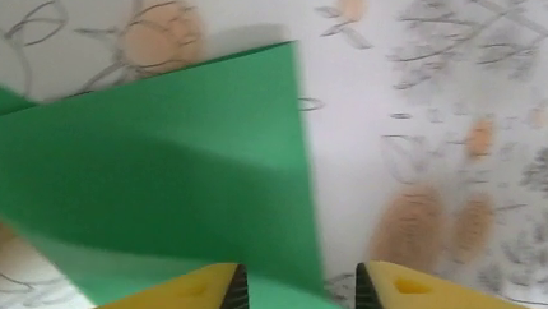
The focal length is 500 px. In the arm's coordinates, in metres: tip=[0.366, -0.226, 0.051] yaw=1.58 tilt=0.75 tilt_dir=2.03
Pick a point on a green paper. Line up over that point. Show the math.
Green paper: pixel (142, 183)
Spot straight below the gripper: (202, 224)
Gap right in the image ~ -0.015 m
Gap up in the image ~ 0.013 m
Image right, in the arm's axes = (cos(yaw), sin(yaw)) = (cos(1.58), sin(1.58)) = (-0.009, 1.000)
Image up, in the arm's axes = (-sin(yaw), cos(yaw)) = (-1.000, -0.009)
Move = gap right * image right + gap up * image up = -0.015 * (-0.009, 1.000) + 0.013 * (-1.000, -0.009) = (-0.013, -0.015) m
New position = tip + move = (0.366, -0.226) + (-0.013, -0.015) = (0.353, -0.241) m
Distance to move = sqrt((-0.013)**2 + (-0.015)**2) = 0.01985 m
Lined up before moving (within 0.02 m)? 0.01985 < 0.02, so yes
